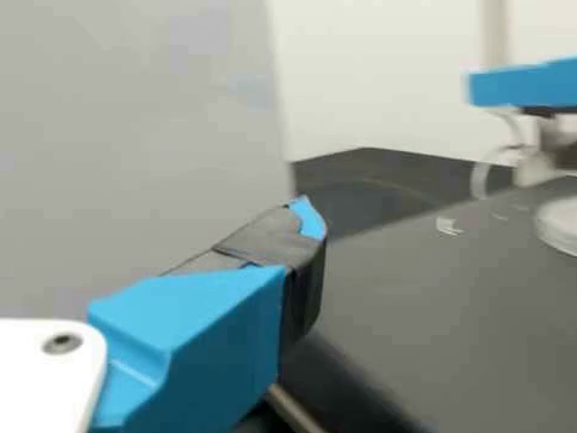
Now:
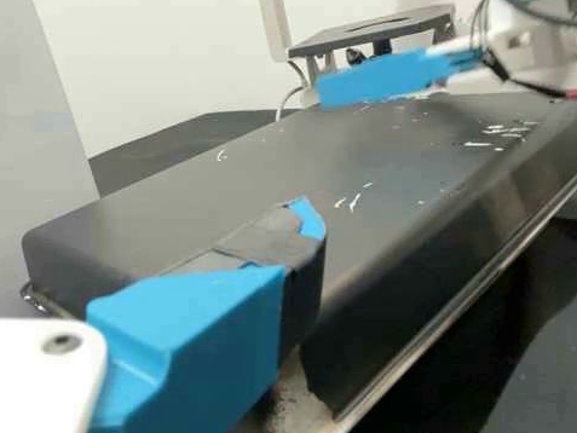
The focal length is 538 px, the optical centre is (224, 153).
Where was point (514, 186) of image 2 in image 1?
out of view
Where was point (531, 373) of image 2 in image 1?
out of view
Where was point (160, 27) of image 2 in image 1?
[332, 51]
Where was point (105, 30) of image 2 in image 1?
[278, 49]
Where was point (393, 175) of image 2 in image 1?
out of view
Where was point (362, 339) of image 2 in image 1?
out of view
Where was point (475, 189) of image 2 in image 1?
out of view
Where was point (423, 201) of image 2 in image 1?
out of view
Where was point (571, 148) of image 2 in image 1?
out of view
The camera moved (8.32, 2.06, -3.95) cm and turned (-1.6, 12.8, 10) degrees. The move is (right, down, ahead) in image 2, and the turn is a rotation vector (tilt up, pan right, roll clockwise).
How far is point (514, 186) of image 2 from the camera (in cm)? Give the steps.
Same point in image 1: out of view, so can't triangulate
Depth ≈ 31.6 cm
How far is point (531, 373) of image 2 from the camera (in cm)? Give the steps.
Same point in image 1: out of view, so can't triangulate
Depth ≈ 30.4 cm
